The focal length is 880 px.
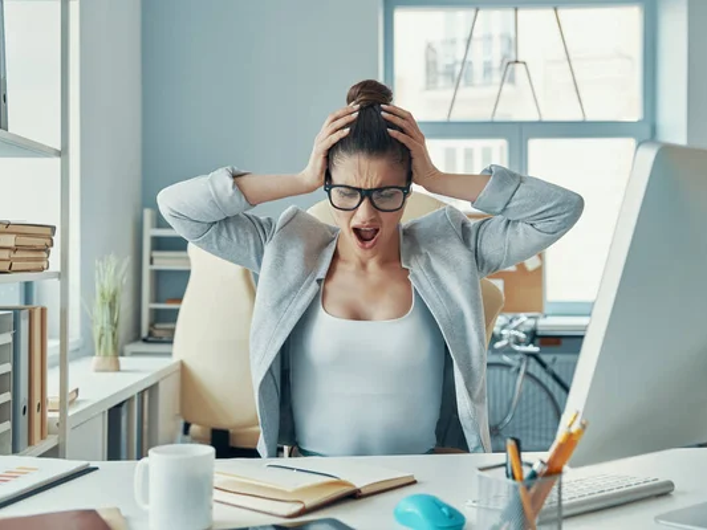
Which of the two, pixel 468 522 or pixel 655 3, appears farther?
pixel 655 3

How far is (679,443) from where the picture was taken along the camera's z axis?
91 cm

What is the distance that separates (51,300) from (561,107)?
293cm

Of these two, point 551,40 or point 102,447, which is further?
point 551,40

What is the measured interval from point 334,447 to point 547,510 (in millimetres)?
901

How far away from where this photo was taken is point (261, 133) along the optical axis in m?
4.50

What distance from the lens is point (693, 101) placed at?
443cm

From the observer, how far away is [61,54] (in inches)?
82.0

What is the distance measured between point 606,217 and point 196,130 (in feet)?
7.43

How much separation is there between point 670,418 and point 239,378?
7.34 ft

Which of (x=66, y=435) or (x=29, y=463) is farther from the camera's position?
(x=66, y=435)

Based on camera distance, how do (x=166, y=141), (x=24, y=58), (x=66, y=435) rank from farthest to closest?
(x=166, y=141) → (x=24, y=58) → (x=66, y=435)

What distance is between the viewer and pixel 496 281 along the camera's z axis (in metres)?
4.17

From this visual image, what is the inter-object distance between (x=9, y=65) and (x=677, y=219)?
321 centimetres

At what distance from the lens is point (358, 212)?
1656 mm

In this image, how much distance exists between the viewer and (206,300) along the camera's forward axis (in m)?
3.02

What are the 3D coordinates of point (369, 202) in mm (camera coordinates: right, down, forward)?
(30, -118, 1650)

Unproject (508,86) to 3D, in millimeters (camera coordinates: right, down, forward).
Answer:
(851, -979, 4848)

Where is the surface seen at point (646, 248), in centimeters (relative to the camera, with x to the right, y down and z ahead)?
(25, -1, 76)

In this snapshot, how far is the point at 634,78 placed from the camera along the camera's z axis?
16.0 ft

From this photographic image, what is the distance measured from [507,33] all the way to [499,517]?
172 inches

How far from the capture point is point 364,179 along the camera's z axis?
1661 millimetres

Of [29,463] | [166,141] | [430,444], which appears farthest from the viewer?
[166,141]
